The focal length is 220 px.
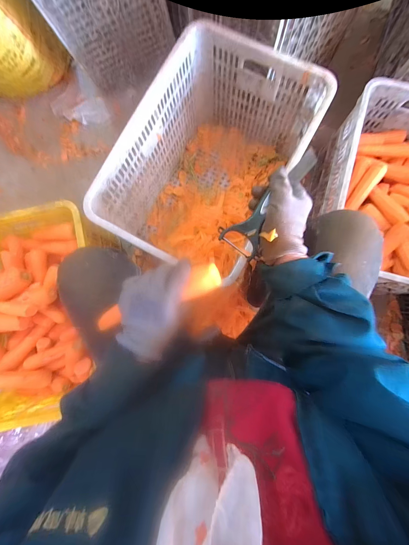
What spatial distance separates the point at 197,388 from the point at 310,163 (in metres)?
0.364

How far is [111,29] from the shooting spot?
2.537 feet

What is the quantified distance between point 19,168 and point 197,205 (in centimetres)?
80.7

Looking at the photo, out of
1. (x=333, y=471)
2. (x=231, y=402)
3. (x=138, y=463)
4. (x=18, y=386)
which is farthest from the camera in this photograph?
(x=18, y=386)

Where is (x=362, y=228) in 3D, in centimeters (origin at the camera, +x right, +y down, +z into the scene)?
(24.4, -6.7, 34.5)

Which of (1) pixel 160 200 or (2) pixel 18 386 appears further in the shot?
(1) pixel 160 200

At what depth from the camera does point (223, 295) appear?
0.709 meters

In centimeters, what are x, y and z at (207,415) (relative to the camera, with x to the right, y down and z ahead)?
(0.4, 15.1, 23.5)

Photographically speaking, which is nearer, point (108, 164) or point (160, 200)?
point (108, 164)

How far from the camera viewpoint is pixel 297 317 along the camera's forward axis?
28.4 cm

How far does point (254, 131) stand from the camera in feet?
2.835

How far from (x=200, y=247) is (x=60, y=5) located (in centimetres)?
85.2

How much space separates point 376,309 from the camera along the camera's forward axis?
2.626ft

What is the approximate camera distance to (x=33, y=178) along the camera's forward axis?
0.945 metres

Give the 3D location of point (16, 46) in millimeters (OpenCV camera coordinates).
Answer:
(-663, -795, 788)

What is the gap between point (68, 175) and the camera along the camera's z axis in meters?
0.943

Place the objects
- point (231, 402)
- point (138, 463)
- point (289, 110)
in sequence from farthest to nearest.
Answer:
1. point (289, 110)
2. point (231, 402)
3. point (138, 463)

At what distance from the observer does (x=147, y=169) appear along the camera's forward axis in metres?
0.740

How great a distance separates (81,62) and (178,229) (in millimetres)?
708

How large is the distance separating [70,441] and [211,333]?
1.000 feet

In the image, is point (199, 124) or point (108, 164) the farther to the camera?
point (199, 124)

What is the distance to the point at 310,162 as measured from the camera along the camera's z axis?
13.64 inches

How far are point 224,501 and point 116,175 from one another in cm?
66.6
